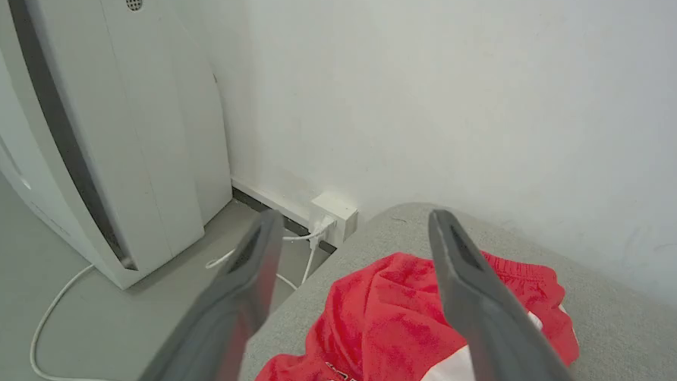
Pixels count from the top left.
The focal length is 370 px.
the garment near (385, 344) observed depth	26.3 centimetres
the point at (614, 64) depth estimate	41.0 centimetres
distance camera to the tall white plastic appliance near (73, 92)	53.5 centimetres
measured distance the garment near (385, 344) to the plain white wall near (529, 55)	40.8 centimetres
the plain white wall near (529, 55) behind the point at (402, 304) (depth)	17.1 centimetres
